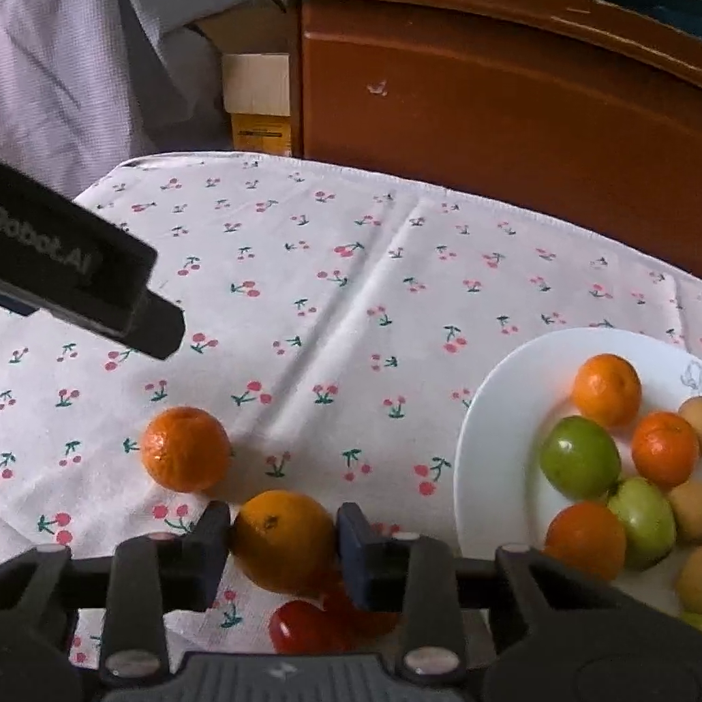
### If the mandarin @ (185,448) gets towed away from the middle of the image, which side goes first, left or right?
left

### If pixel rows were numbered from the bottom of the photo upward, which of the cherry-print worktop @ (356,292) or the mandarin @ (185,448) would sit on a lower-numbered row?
the mandarin

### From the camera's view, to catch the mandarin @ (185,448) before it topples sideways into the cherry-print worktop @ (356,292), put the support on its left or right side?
right

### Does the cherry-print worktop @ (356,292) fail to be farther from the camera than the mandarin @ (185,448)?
no

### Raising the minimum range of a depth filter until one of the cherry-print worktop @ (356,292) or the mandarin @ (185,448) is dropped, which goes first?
the mandarin

